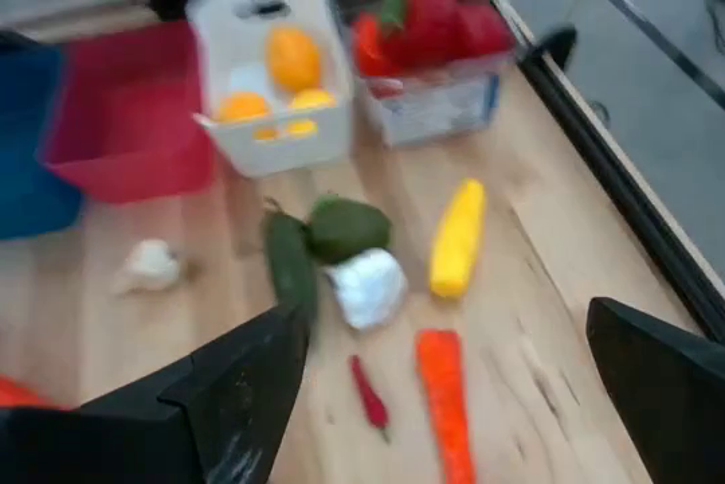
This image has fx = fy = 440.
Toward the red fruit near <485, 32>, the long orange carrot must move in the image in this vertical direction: up.
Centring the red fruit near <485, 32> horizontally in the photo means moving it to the left.
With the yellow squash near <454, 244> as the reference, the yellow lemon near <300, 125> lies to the left in the picture.
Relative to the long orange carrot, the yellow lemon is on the left in the image.
